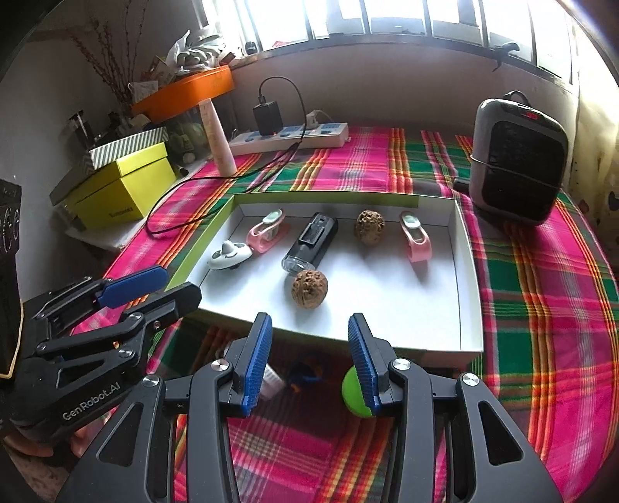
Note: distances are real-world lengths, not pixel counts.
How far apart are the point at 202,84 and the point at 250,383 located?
1.908 feet

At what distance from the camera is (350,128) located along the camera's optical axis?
17.56 inches

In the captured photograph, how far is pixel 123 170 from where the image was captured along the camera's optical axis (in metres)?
0.309

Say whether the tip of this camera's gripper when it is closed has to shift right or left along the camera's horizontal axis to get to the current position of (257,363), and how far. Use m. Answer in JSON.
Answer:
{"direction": "left", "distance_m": 0.021}

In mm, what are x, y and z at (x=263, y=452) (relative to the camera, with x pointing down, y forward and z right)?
(127, 117, -29)

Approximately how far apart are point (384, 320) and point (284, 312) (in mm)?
79

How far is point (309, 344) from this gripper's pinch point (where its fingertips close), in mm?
23

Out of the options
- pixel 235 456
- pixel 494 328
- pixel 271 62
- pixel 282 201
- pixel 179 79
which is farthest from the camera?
pixel 271 62

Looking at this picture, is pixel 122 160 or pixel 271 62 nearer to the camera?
pixel 122 160

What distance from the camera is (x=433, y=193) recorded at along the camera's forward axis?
0.816ft

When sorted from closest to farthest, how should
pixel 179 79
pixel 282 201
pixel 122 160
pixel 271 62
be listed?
1. pixel 282 201
2. pixel 122 160
3. pixel 179 79
4. pixel 271 62

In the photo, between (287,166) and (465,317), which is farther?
(287,166)

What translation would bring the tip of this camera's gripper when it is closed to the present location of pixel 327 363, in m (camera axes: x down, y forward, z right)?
(0.035, 0.024, 0.013)

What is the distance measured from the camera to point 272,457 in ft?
0.373

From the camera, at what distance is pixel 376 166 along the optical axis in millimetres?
317

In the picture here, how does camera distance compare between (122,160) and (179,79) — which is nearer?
(122,160)

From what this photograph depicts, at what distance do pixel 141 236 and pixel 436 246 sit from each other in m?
0.416

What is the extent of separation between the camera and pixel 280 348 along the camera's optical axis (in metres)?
0.166

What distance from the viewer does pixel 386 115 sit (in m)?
0.459

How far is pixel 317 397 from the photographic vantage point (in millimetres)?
139

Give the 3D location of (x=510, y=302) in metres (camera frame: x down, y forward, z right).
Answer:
(0.037, 0.145, 0.172)

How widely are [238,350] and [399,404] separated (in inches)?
2.51

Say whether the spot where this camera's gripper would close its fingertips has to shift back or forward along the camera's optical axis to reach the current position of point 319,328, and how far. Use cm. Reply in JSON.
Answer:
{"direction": "forward", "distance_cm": 4.3}

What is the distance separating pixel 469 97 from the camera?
1.116 ft

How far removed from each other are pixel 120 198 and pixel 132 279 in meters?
0.340

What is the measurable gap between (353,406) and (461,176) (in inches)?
12.68

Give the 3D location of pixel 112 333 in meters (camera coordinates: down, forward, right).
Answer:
(0.034, 0.078, -0.090)
